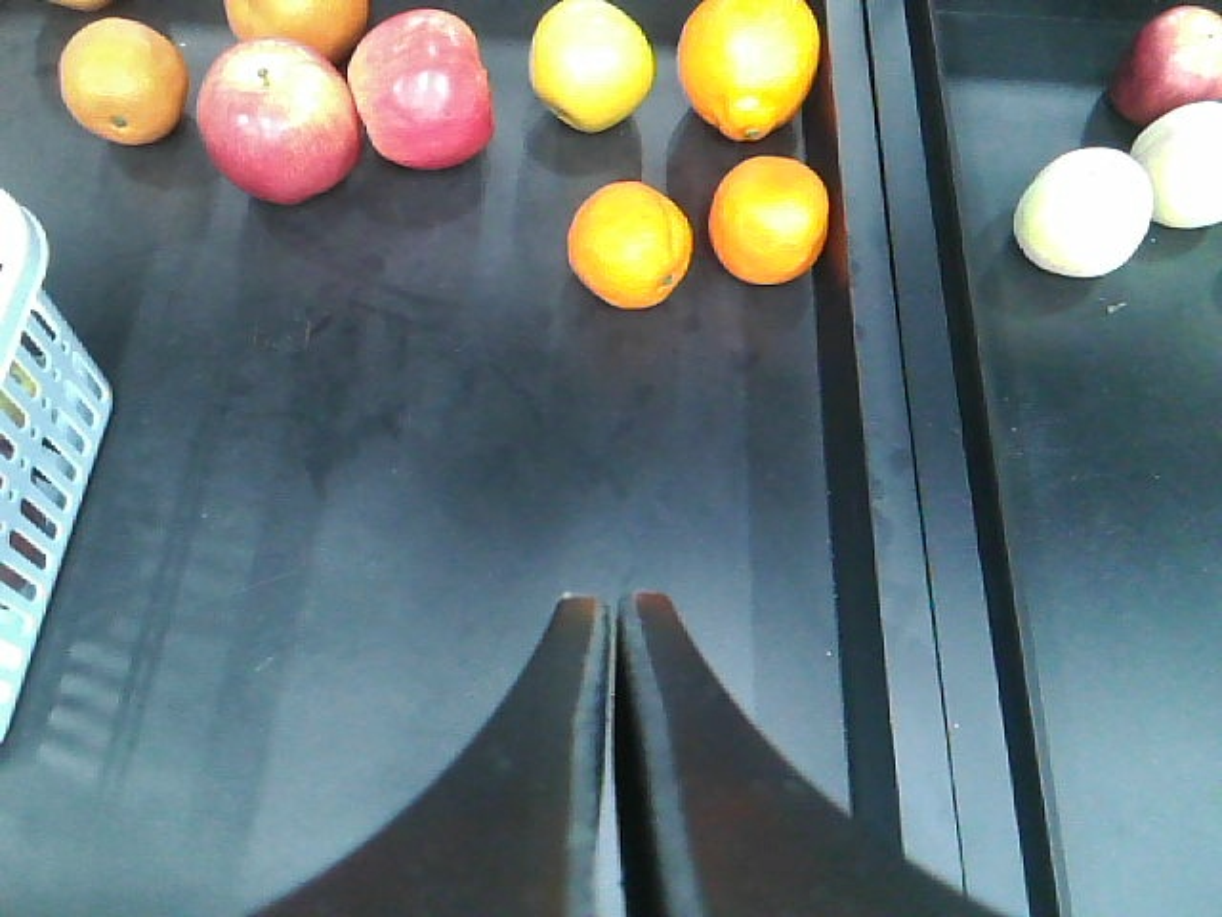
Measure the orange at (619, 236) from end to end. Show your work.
True size ~ 7.3 cm
Edges: (579, 206), (679, 281)
Size in pixels = sqrt((679 - 579)**2 + (281 - 206)**2) = 125 px
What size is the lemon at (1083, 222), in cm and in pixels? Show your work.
True size ~ 7.8 cm
Edges: (1083, 148), (1083, 276)
Size in pixels = 276 - 148 = 128 px
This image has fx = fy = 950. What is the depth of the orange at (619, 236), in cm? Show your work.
Depth = focal length * true size / size in pixels = 950 * 7.3 / 125 = 55.5 cm
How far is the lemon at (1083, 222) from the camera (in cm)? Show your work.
Depth = focal length * true size / size in pixels = 950 * 7.8 / 128 = 57.9 cm
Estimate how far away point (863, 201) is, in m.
0.561
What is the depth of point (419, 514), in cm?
53.0
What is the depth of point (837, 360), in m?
0.550
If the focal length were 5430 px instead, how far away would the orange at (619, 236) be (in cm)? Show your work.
Depth = focal length * true size / size in pixels = 5430 * 7.3 / 125 = 317.1 cm
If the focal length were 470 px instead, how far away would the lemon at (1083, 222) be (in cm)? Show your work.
Depth = focal length * true size / size in pixels = 470 * 7.8 / 128 = 28.6 cm
